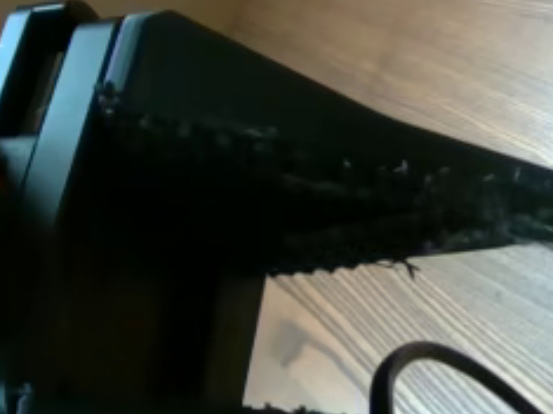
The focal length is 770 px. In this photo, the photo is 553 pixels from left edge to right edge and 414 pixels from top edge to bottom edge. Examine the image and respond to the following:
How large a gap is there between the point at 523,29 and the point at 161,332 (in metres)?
0.528

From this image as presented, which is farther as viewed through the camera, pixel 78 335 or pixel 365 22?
pixel 365 22

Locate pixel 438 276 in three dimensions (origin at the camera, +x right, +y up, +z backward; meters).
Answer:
(0.131, -0.056, -0.602)

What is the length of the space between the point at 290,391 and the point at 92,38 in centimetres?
60.2

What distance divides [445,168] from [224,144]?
3.4cm

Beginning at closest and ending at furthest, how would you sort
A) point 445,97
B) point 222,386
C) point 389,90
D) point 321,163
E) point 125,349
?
1. point 321,163
2. point 125,349
3. point 222,386
4. point 445,97
5. point 389,90

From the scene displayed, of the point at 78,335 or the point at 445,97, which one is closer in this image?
the point at 78,335

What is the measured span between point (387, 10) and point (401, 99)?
3.86 inches

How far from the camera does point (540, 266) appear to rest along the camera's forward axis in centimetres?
53.4

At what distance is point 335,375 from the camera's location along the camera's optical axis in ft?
2.171

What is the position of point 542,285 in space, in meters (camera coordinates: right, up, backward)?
(0.192, -0.056, -0.528)

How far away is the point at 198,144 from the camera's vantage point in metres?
0.121

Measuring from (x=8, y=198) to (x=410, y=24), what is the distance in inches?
24.41

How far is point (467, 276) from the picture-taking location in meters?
0.582

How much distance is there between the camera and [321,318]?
0.692 m

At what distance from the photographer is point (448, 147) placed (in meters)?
0.115

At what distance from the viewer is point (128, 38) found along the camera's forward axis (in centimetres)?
12.7

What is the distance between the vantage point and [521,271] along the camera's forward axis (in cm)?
54.5

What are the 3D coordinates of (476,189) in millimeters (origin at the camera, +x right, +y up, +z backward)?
(30, 3, -114)

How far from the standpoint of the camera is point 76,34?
13.4cm

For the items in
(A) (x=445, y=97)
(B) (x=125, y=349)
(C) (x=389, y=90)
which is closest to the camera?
(B) (x=125, y=349)

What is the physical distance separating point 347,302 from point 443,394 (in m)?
0.136

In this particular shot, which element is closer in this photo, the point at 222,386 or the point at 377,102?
the point at 222,386
